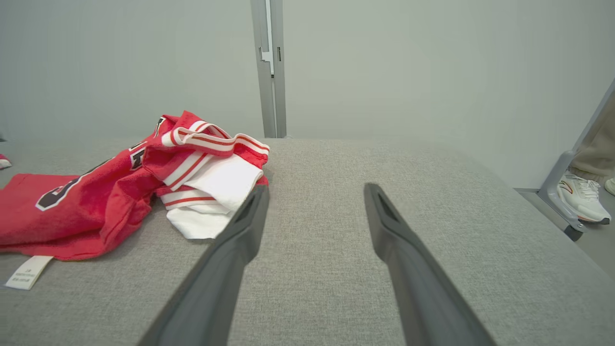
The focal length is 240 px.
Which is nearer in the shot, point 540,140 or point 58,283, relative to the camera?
point 58,283

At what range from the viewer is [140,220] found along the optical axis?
0.244 metres

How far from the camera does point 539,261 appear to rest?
0.236m

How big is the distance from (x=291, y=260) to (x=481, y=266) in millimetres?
185

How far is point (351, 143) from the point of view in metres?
0.458

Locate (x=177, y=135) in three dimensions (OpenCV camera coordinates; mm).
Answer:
(-126, -36, 229)

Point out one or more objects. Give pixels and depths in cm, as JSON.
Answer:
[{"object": "garment", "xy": [96, 202], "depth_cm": 22.7}]

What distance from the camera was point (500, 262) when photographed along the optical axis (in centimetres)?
23.1

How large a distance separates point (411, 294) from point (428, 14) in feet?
2.457

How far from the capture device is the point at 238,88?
27.64 inches

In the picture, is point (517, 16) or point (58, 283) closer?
point (58, 283)

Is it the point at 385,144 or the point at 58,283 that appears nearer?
the point at 58,283

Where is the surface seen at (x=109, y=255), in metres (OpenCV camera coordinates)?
(-0.188, 0.080, 0.219)

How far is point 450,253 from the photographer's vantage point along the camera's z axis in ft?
0.778

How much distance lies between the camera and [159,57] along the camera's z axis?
2.157 feet

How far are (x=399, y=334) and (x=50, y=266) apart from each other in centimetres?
31.3

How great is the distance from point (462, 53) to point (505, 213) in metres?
0.541

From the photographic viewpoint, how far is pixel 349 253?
232 millimetres
